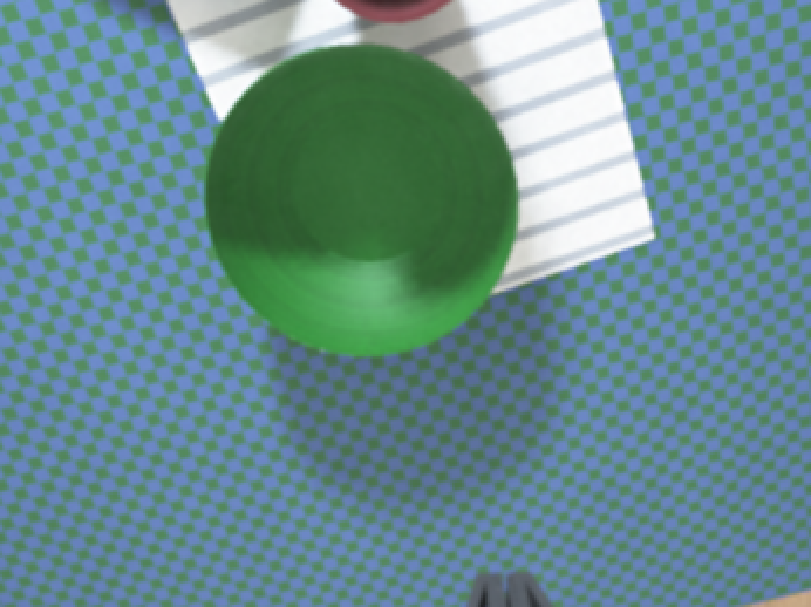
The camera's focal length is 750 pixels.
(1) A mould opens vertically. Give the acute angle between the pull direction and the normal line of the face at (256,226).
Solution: 52°
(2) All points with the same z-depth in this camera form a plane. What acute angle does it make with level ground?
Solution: 18°
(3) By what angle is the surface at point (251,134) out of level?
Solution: 57°
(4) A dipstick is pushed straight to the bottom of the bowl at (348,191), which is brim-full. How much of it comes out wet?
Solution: 0.060 m
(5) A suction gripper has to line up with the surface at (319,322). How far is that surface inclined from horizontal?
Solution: 66°
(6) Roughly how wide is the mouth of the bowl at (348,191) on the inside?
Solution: 0.160 m
